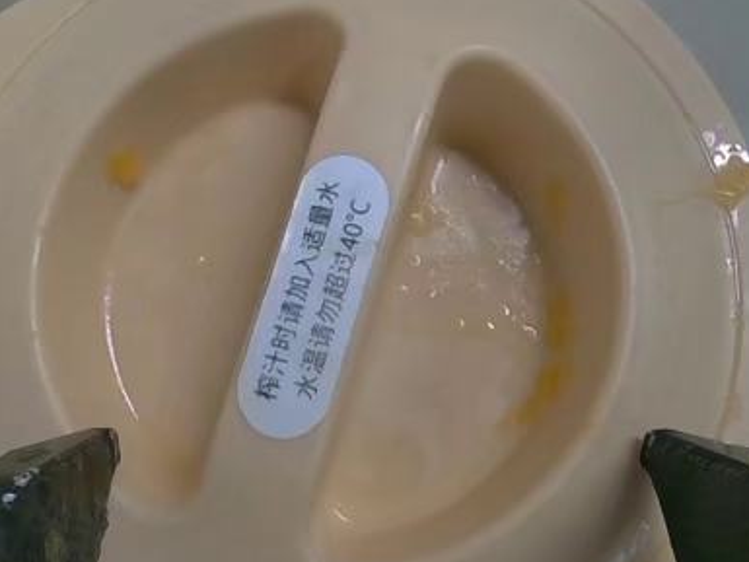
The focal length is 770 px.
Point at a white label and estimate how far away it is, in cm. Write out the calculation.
Location: (314, 298)
Edge pixels: (269, 437), (357, 157)
Span in pixels = √((357 − 269)² + (437 − 157)²) = 294 px
Actual span ≈ 4.0 cm
Distance = focal length × actual span ÷ span in pixels = 770 × 4.0 ÷ 294 = 10.5 cm
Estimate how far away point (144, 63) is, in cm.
11.0
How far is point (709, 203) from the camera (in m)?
0.107
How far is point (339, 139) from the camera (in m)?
0.104
